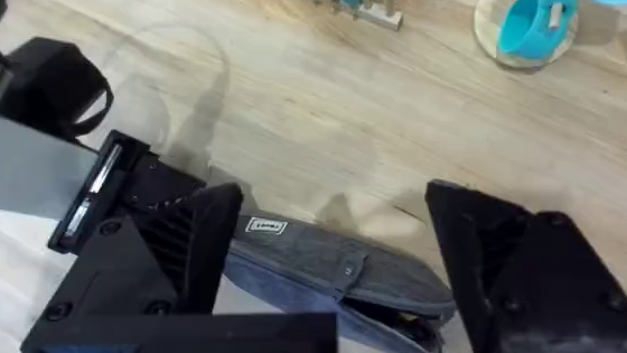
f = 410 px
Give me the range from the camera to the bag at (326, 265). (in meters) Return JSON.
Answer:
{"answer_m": 0.34}
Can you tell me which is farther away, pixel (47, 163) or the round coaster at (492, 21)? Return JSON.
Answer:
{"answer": "round coaster at (492, 21)"}
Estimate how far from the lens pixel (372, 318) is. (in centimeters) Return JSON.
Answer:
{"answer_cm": 34}
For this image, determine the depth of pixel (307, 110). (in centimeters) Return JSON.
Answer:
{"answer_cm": 45}
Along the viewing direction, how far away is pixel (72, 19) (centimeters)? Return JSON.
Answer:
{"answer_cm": 52}
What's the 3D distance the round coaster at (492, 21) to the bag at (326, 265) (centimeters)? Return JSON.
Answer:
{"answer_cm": 30}
